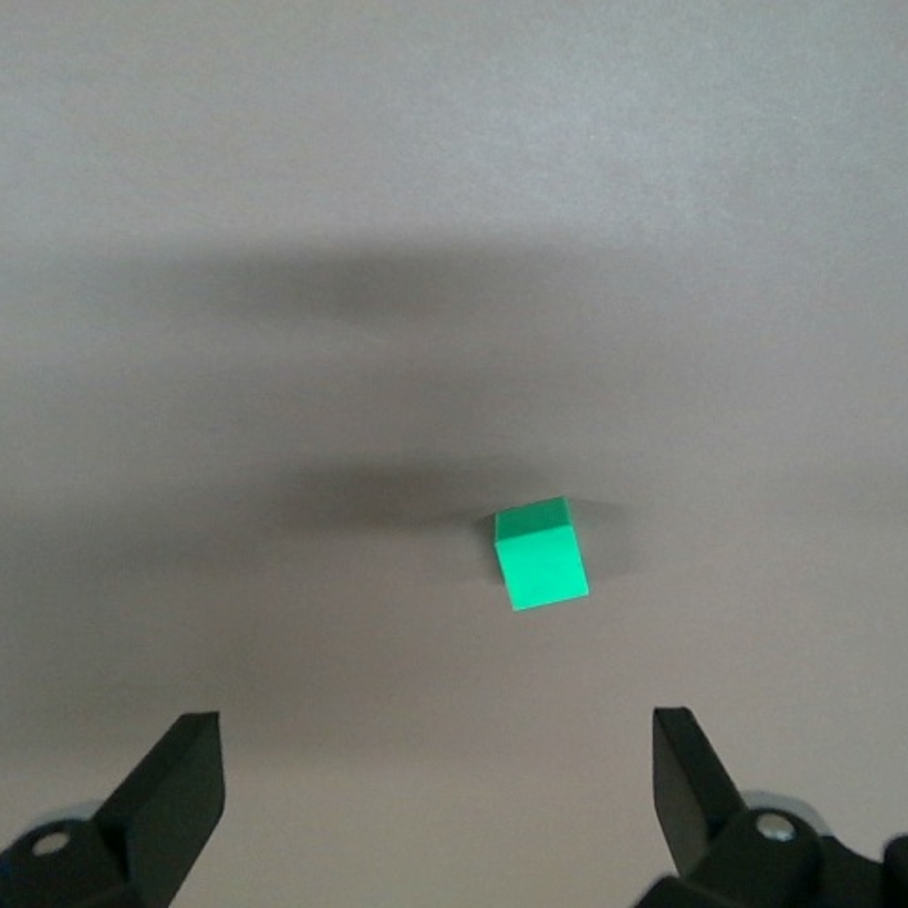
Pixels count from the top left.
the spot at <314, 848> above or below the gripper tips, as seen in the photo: below
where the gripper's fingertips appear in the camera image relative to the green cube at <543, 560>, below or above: below
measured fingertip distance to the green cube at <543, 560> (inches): 6.7
